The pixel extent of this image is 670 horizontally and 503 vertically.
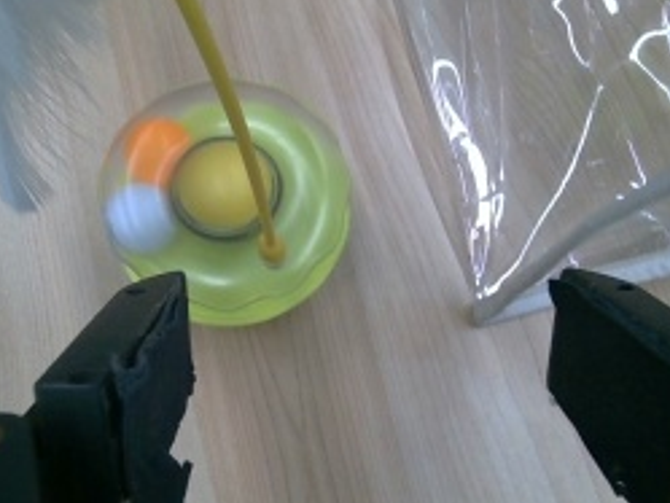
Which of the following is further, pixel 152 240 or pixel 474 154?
pixel 474 154

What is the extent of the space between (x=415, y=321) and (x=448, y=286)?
0.022m

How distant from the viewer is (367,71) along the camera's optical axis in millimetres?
280

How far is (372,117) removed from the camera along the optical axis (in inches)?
10.79

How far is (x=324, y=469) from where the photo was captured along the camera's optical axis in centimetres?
23.0

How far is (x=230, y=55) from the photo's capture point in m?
0.271

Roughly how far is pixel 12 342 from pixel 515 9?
282 millimetres

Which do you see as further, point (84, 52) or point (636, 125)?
point (636, 125)

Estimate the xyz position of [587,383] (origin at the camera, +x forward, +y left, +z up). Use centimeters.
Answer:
(9.0, -3.9, -2.0)

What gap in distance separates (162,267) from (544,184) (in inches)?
7.21

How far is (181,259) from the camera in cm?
19.3

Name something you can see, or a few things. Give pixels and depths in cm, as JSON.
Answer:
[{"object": "bag", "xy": [614, 117], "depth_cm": 29.7}]

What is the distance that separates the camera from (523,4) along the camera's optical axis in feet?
1.003

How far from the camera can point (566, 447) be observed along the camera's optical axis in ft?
0.815

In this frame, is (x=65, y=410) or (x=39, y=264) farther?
(x=39, y=264)

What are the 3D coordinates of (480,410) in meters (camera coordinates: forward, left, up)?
(0.247, -0.061, -0.067)

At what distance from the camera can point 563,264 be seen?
26.6cm

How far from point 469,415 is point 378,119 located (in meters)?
0.138
